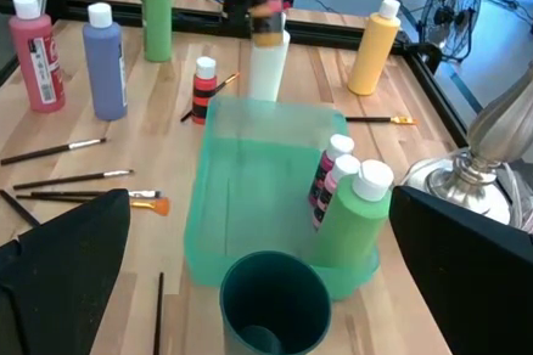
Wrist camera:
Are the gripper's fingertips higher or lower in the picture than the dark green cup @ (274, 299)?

higher

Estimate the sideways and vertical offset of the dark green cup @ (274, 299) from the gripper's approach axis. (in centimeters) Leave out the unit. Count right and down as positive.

2.6, 19.6

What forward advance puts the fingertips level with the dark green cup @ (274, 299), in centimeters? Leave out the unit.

17.7

